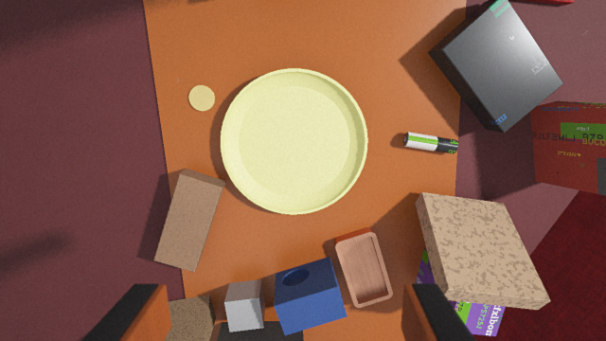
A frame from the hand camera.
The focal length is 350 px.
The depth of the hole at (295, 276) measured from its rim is 1.0 centimeters.
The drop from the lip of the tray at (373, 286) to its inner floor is 0.8 centimeters.
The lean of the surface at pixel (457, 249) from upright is 31 degrees.
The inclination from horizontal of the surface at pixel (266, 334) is 90 degrees.
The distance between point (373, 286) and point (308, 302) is 9.4 centimeters.
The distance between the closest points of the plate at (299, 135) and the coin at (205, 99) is 1.8 centimeters.
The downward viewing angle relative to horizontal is 76 degrees.
